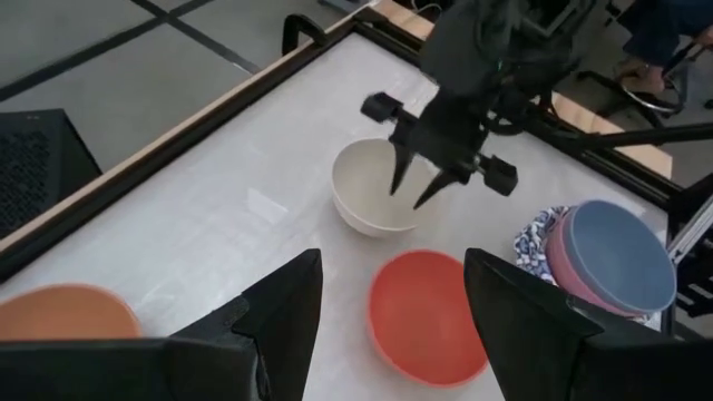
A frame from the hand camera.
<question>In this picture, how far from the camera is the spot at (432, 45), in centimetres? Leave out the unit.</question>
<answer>29.2</answer>
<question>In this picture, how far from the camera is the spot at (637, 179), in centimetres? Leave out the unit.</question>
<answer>72.2</answer>
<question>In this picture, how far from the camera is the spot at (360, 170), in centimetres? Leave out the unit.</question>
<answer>53.4</answer>
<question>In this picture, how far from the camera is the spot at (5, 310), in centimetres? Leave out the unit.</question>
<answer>32.7</answer>
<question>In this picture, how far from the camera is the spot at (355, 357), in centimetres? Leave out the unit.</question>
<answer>43.3</answer>
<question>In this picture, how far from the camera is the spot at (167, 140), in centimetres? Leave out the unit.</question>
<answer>52.2</answer>
